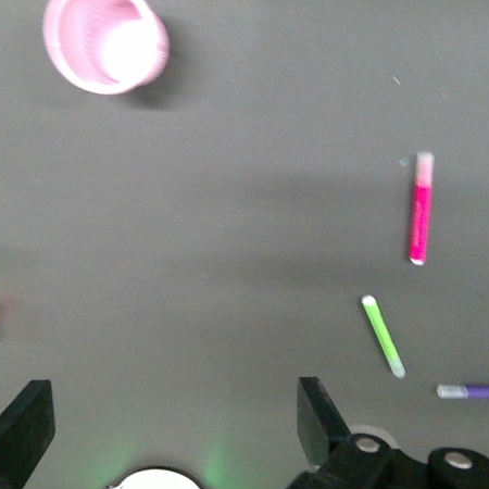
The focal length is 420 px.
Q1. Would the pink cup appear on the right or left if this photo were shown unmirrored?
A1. Left.

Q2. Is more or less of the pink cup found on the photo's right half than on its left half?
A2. Less.

